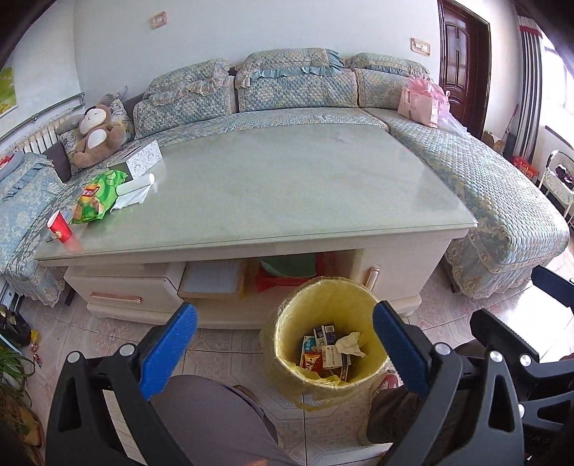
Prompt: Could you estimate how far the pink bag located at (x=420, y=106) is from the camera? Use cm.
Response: 105.4 cm

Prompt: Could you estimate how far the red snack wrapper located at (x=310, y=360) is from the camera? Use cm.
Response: 49.7 cm

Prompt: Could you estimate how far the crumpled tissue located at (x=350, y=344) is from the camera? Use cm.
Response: 51.4 cm

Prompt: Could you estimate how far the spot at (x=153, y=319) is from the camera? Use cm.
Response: 65.2 cm

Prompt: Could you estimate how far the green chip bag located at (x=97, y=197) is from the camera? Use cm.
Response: 44.5 cm

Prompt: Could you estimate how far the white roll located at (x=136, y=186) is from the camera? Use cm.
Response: 55.2 cm

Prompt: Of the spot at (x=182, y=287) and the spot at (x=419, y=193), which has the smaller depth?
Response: the spot at (x=419, y=193)

